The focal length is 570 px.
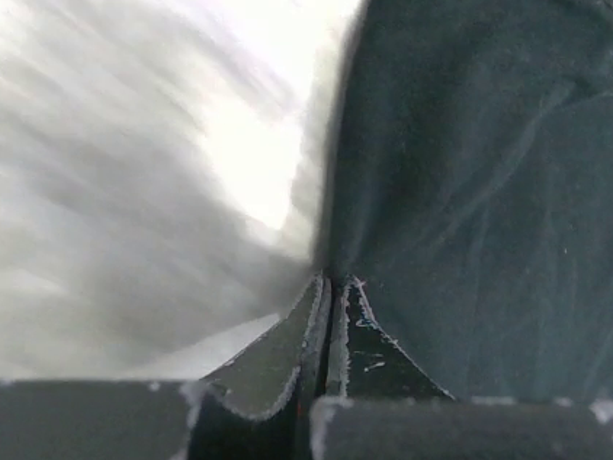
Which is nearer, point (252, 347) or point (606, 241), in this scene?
point (252, 347)

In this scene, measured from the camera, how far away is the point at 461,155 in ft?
0.511

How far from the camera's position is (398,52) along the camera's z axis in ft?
0.462

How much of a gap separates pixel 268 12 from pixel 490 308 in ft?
0.435

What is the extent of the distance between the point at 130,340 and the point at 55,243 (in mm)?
28

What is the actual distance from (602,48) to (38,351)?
186 mm

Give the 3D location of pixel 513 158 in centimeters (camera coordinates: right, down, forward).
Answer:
(6.7, -2.3, 17.7)

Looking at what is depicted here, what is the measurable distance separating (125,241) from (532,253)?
0.489ft

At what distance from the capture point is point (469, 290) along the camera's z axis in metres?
0.191

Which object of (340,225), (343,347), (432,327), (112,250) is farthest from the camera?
(432,327)

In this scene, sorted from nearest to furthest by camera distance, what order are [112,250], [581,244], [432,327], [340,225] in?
1. [112,250]
2. [340,225]
3. [432,327]
4. [581,244]

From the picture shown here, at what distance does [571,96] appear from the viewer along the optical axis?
190 millimetres

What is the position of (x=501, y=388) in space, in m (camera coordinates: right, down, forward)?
(0.077, 0.063, 0.219)

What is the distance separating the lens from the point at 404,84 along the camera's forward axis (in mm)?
144

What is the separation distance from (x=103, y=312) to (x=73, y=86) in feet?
0.153

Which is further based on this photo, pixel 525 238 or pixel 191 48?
pixel 525 238

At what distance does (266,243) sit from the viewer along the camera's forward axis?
0.138 metres

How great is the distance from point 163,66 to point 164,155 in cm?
1.8

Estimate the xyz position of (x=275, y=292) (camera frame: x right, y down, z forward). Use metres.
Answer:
(-0.008, 0.016, 0.146)

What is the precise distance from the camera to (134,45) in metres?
0.107

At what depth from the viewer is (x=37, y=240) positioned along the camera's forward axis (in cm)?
11.0

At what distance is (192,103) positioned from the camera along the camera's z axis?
0.116 meters

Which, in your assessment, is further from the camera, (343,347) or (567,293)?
(567,293)
